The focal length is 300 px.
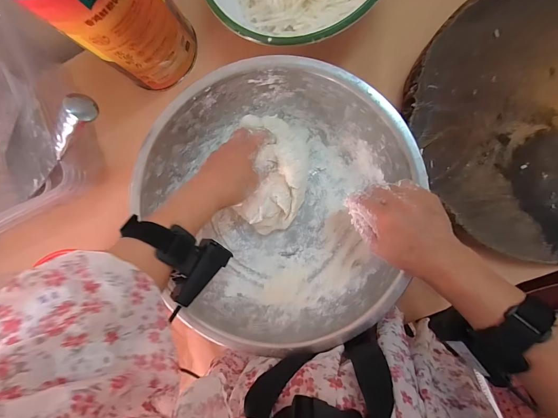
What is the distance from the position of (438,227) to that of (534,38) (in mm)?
277

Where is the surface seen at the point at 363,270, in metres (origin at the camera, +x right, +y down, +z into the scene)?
(0.112, 0.083, 0.398)

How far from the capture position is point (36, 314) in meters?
0.20

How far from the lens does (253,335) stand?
36.6 centimetres

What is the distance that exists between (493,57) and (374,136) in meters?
0.17

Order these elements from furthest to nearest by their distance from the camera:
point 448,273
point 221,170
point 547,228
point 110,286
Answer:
point 547,228
point 221,170
point 448,273
point 110,286

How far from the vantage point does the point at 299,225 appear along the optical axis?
445 mm

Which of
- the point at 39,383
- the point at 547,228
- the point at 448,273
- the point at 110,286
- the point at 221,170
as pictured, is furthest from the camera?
the point at 547,228

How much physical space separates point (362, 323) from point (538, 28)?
1.326 feet

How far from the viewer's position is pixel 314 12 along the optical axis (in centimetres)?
35.4

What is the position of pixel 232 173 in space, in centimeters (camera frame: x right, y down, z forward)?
(-5.0, -3.9, 31.7)

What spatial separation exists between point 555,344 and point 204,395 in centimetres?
25.8

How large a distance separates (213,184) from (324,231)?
20.1cm

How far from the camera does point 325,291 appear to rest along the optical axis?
1.360 feet

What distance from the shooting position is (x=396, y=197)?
0.967 feet

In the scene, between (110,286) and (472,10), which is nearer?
(110,286)

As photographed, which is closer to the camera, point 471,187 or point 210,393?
point 210,393

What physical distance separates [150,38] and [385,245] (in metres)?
0.37

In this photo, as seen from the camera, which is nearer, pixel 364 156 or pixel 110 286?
pixel 110 286

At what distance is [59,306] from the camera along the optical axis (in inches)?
8.18

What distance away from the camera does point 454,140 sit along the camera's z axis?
1.240 ft

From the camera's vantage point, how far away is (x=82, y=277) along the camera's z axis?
217 millimetres

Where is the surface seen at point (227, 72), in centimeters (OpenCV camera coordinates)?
(-6.0, -16.1, 34.7)
